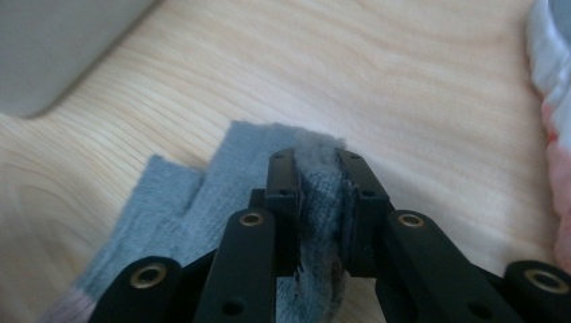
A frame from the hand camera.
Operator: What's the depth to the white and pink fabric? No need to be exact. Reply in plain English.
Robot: 13 centimeters from the camera.
